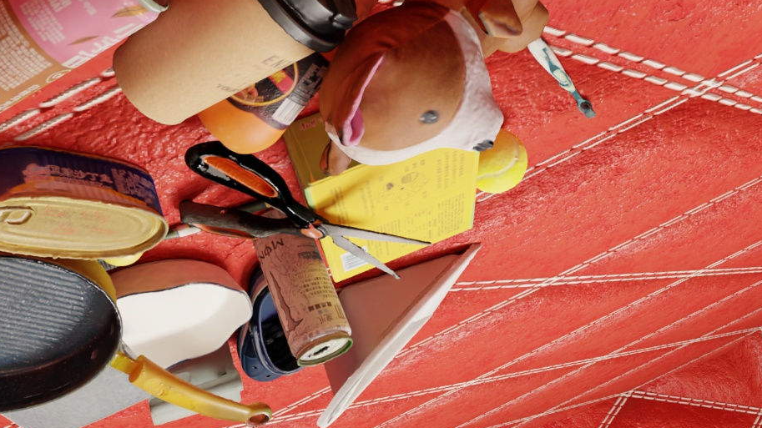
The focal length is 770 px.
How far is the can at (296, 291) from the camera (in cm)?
72.6
